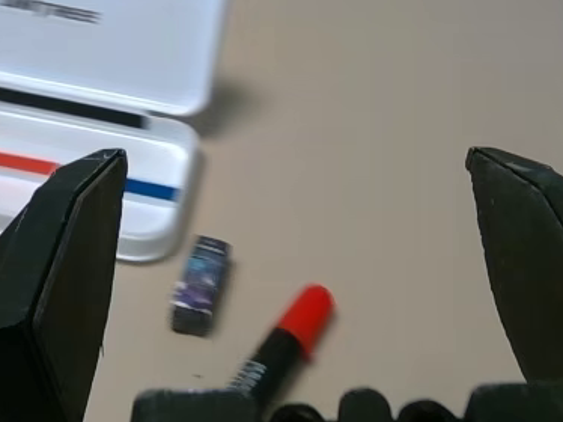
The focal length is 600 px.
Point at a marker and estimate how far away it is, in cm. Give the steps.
Pixel: (292, 339)
Edge pixels: (271, 332), (303, 357)
Size in pixels = sqrt((303 - 271)^2 + (357 - 332)^2) = 41 px
Real size ≈ 1.6 cm
Distance from the camera = focal length * real size / size in pixels = 600 * 1.6 / 41 = 23.4 cm
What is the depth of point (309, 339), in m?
0.238
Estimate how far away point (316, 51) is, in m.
0.423
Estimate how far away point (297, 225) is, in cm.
29.5
